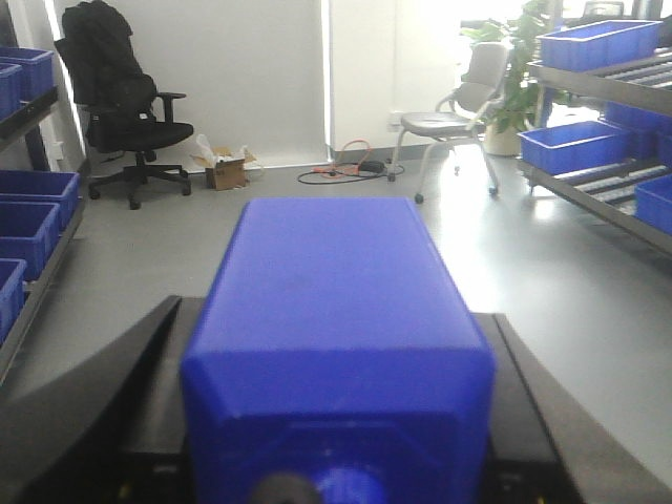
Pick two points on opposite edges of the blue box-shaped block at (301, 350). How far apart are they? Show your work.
Physical size ≈ 4.2 cm
Edges: (186, 350), (490, 350)
Size in pixels = 490 − 186 = 304 px
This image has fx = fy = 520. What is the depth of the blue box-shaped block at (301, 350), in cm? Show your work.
Distance = focal length × physical size ÷ size in pixels = 520 × 4.2 ÷ 304 = 7.2 cm
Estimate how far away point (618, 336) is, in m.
1.805
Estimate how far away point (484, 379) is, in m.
0.069
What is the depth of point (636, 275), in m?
2.159
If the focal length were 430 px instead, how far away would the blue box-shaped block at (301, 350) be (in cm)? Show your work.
Distance = focal length × physical size ÷ size in pixels = 430 × 4.2 ÷ 304 = 5.9 cm
